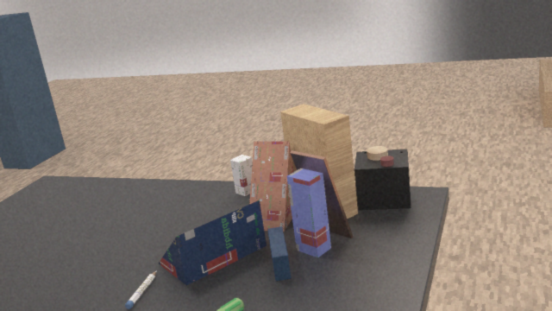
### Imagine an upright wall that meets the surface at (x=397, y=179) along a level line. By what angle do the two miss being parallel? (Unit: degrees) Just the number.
0

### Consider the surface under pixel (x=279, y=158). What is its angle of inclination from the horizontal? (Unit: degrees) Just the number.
57

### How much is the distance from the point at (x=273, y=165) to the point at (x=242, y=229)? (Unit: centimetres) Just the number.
15

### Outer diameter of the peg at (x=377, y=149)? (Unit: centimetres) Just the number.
4

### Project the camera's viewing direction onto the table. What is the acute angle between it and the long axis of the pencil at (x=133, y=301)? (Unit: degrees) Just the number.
18

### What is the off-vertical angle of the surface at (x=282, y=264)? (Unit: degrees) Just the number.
0

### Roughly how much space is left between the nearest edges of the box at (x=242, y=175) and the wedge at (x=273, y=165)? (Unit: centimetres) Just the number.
7

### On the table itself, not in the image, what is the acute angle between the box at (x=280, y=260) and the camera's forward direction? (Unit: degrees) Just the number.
2

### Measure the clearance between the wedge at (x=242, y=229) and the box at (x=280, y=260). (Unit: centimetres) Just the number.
2

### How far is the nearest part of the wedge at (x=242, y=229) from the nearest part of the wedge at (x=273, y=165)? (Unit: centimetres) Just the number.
1

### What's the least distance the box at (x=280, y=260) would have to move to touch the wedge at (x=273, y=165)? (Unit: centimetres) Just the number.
6

